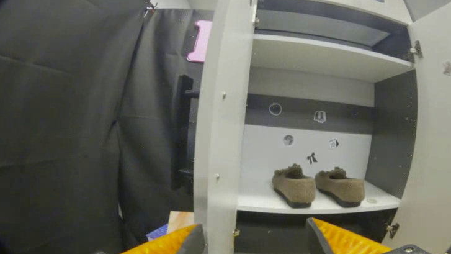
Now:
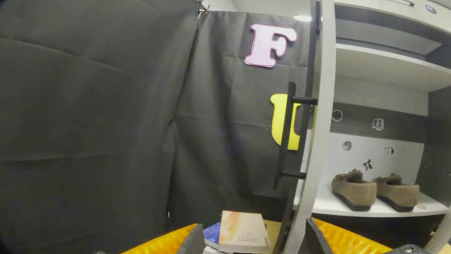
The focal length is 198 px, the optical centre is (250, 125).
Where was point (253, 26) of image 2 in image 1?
[198, 22]
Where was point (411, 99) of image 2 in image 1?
[356, 90]
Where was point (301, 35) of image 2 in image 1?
hidden
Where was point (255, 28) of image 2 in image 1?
[199, 25]
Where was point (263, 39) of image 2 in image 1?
[205, 35]
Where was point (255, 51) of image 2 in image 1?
[197, 47]
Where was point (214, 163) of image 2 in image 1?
[159, 163]
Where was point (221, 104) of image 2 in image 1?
[163, 103]
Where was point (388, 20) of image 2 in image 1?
[328, 9]
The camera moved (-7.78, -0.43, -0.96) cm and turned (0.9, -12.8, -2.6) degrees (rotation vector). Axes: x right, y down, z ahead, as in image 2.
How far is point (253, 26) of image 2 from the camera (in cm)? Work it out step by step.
Same point in image 1: (198, 22)
Lens distortion: too large to triangulate
Depth by eye ≈ 112.4 cm
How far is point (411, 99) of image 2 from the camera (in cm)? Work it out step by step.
Same point in image 1: (356, 90)
Lens distortion: too large to triangulate
Depth by eye ≈ 60.7 cm
